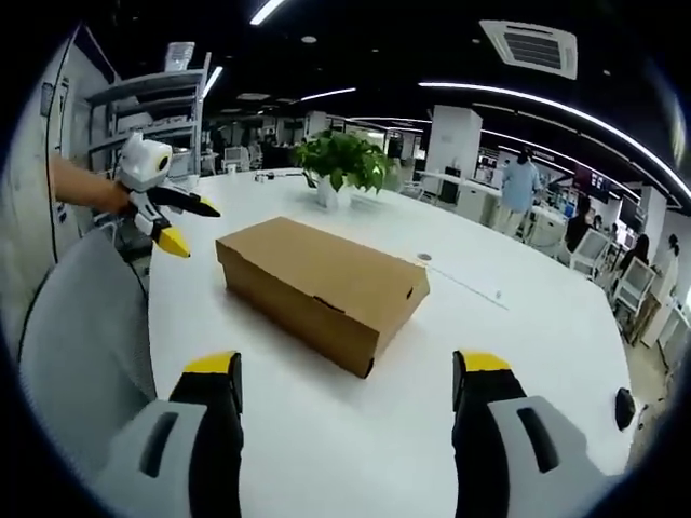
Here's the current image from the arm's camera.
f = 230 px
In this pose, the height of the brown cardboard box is 4 inches.
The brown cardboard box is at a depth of 9 inches.
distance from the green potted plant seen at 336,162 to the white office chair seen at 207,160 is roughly 210 inches
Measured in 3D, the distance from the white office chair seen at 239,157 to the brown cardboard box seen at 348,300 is 225 inches.
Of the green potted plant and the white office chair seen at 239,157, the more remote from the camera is the white office chair.
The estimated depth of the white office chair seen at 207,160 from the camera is 173 inches.
